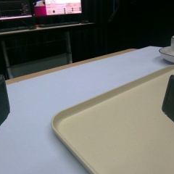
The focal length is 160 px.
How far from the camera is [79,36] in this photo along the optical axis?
197.1 cm

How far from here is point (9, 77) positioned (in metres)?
1.624

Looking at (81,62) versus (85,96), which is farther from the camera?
(81,62)

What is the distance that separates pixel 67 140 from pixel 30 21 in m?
1.699

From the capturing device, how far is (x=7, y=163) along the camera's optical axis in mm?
176

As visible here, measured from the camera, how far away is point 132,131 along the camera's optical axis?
21.9 cm

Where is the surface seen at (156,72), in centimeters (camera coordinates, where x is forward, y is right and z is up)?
(39.3, 16.6, 3.6)

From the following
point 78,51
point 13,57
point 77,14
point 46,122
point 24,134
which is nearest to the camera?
point 24,134

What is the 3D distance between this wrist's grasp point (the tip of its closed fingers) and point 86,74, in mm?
337

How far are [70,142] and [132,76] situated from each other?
0.270 meters

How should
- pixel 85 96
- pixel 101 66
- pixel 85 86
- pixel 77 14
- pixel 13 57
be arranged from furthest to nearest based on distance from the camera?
pixel 77 14, pixel 13 57, pixel 101 66, pixel 85 86, pixel 85 96

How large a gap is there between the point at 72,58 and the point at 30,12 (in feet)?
2.327

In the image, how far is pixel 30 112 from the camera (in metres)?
0.274

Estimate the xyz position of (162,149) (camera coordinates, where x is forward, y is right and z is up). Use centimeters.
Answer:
(18.8, 8.7, -7.3)

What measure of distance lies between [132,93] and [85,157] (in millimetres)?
176

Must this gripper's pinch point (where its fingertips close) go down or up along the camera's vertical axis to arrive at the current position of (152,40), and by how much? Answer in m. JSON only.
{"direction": "up", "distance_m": 0.334}

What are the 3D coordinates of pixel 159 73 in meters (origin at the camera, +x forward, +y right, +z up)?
(0.398, 0.175, 0.033)

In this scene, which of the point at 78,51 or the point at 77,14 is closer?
the point at 77,14

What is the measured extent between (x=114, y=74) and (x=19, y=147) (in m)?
0.306

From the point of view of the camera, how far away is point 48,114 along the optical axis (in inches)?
10.47

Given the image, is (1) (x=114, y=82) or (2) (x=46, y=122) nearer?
(2) (x=46, y=122)

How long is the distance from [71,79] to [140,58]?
28.3cm

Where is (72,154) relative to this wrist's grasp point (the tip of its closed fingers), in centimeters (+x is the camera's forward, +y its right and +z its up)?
(6.7, -1.3, -7.9)

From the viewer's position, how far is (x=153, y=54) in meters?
0.603

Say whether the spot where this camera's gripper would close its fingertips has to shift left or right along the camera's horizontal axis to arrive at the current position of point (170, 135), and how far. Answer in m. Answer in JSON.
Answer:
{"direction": "right", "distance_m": 0.111}

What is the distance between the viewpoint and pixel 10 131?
22.9 centimetres

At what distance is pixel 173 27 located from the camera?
1005 mm
